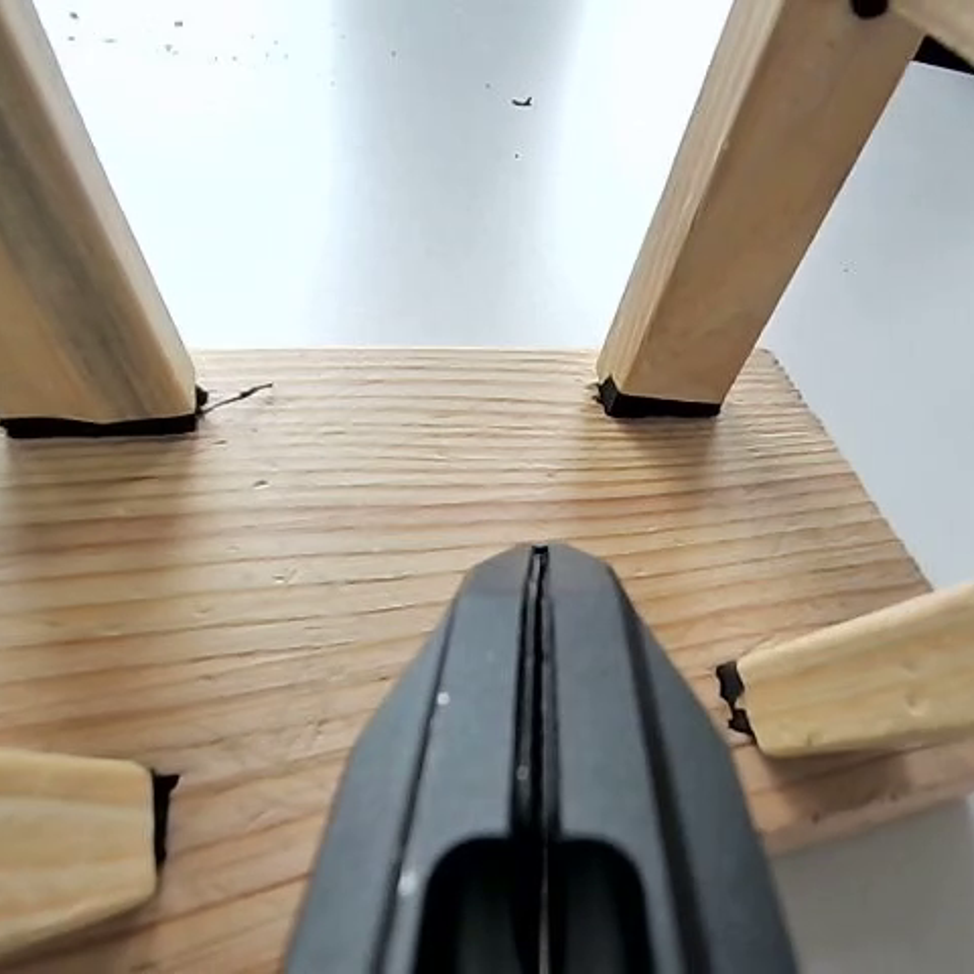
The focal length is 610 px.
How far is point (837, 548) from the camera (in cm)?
16.2
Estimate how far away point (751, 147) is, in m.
0.127
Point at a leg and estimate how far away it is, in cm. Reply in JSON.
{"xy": [804, 72], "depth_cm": 11.7}
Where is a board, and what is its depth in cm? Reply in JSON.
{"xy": [199, 607], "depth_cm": 11.7}
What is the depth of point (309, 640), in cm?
11.7
